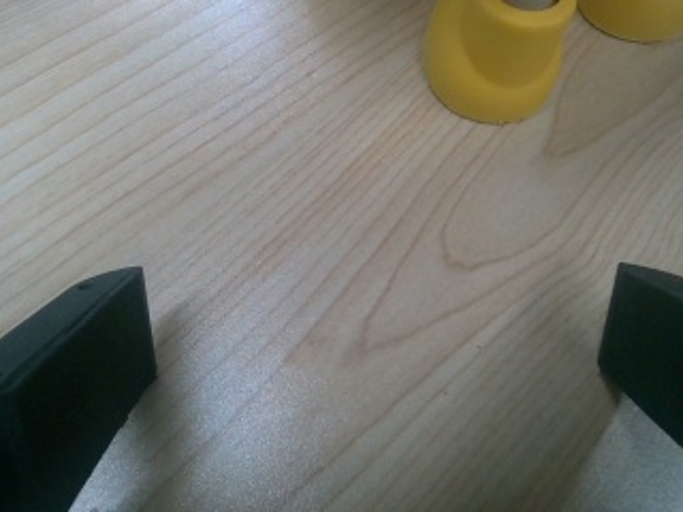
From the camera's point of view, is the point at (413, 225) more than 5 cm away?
yes
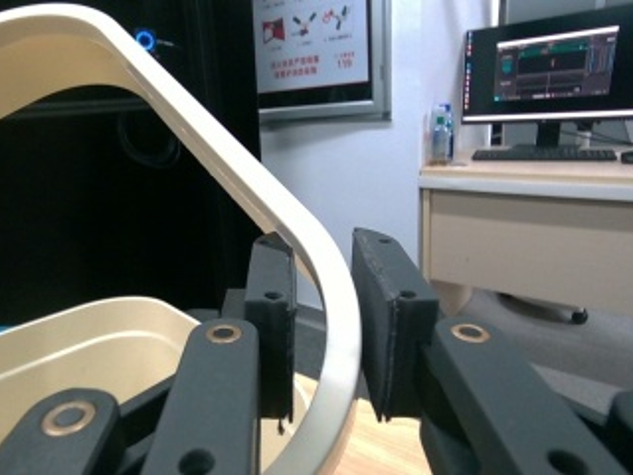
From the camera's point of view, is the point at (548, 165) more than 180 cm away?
no
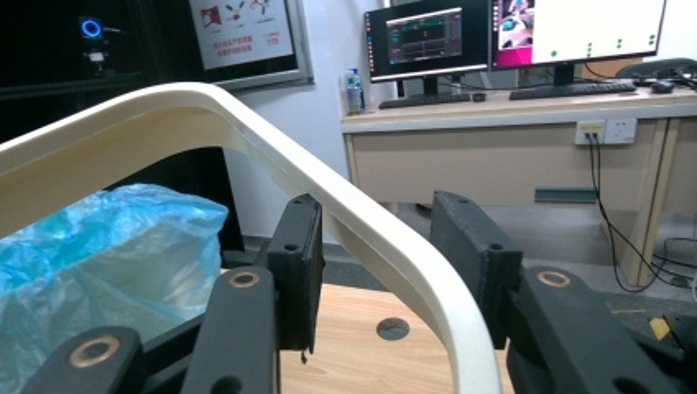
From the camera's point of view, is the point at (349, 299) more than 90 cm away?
no
